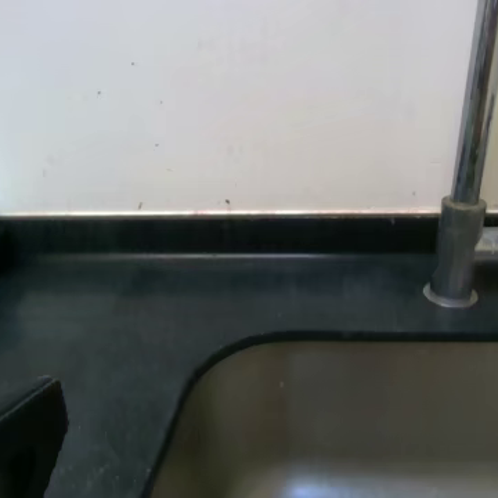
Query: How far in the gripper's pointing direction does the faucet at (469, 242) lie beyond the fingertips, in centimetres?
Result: Something like 29.1 centimetres.
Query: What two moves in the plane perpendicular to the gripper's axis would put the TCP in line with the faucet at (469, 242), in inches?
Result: The gripper should go 6.2 inches to the right and 4.1 inches down.
